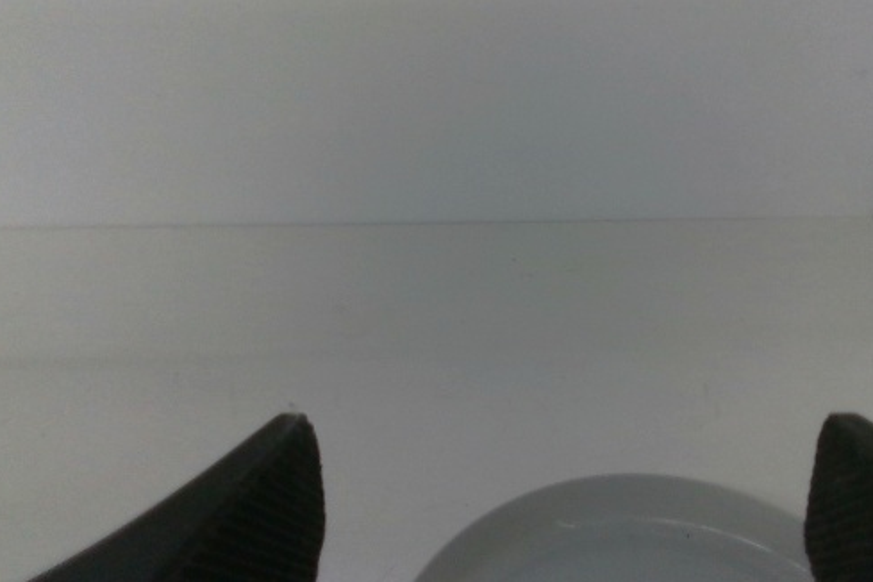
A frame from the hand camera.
What does the arm have to do, in the gripper's frame, to bring its fingertips to the grey bowl @ x=615, y=538?
Options: right: 34 mm, down: 155 mm, forward: 182 mm | left: 34 mm, up: 155 mm, forward: 182 mm | left: 34 mm, down: 155 mm, forward: 182 mm | right: 34 mm, up: 155 mm, forward: 182 mm
right: 34 mm, down: 155 mm, forward: 182 mm
